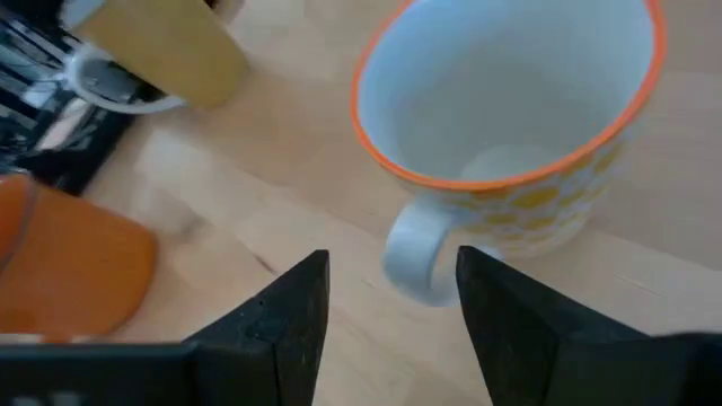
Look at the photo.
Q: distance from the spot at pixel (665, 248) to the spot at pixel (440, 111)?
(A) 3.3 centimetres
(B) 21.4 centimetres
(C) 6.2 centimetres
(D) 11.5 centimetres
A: D
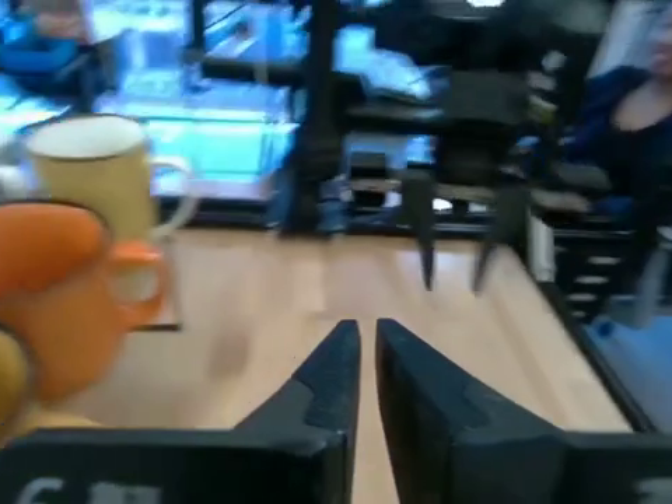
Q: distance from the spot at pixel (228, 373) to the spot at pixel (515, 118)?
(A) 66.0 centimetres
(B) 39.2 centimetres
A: B
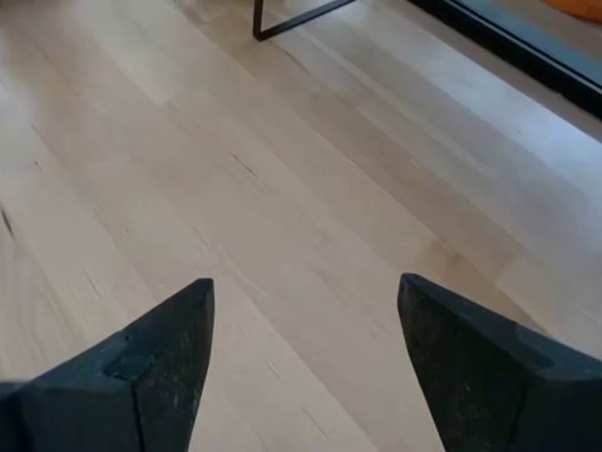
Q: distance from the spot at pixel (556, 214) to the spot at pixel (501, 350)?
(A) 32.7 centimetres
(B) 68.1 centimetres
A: A
